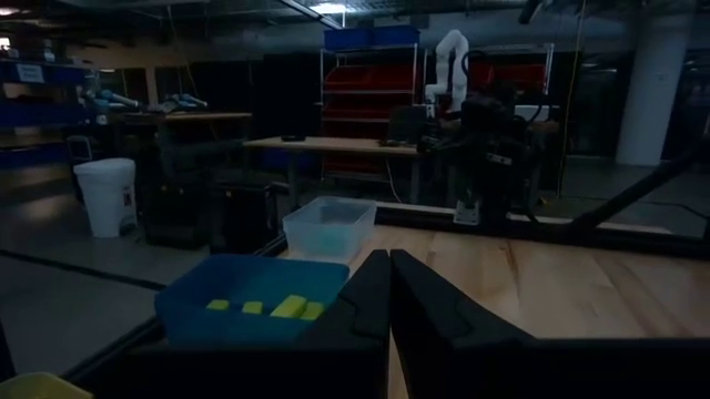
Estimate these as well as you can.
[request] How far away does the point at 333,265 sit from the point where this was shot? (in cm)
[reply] Depth: 43.4 cm.
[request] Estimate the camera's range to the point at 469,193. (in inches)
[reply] 32.8 in.
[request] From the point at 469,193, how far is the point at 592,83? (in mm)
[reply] roughly 4804 mm
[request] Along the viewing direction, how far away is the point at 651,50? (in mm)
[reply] Estimated at 4262 mm.
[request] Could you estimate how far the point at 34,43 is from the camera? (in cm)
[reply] Approximately 398.9 cm.
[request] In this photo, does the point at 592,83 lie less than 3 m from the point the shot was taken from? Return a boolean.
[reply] False
